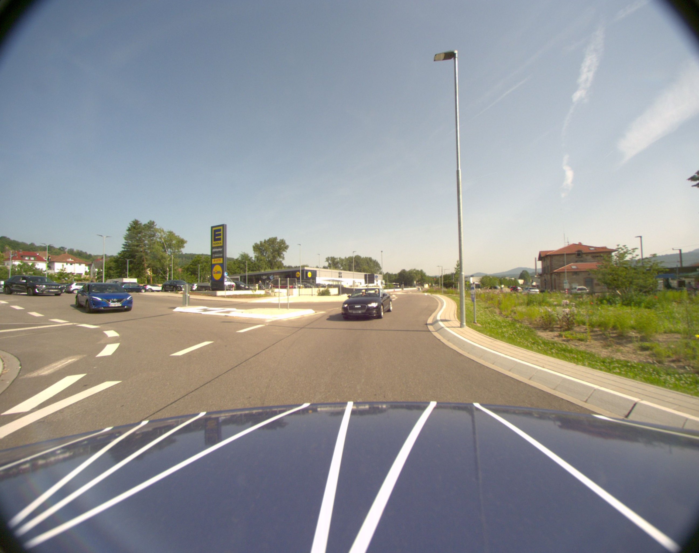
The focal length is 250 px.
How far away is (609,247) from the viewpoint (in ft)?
164

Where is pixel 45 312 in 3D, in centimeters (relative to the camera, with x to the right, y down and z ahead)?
(-1685, 184, 1357)

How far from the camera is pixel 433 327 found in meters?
8.36

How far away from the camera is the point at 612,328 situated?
20.2 ft

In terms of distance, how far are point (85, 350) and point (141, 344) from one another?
1.21m

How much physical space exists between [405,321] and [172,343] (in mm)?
8069

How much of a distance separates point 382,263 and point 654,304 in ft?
89.0

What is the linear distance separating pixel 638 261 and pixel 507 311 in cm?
689

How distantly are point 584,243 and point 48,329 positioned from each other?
78121 mm

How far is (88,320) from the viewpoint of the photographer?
1223 cm

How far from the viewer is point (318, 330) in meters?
9.34

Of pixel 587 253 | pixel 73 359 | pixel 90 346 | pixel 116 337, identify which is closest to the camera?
pixel 73 359

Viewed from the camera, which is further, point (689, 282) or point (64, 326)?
point (689, 282)

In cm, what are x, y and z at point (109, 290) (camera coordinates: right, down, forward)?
(-1515, 71, 1542)

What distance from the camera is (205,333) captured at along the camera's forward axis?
909cm

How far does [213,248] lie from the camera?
29789 millimetres

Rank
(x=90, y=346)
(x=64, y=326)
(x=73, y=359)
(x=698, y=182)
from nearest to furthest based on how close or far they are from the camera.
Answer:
(x=73, y=359)
(x=90, y=346)
(x=64, y=326)
(x=698, y=182)

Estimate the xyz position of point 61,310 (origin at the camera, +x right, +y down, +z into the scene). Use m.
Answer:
(-17.14, 1.82, 14.55)

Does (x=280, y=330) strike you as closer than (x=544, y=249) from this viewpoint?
Yes

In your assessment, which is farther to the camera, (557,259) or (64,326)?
(557,259)

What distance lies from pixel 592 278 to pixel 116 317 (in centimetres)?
2439

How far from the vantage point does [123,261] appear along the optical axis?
7755 cm

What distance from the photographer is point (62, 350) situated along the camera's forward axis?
686cm
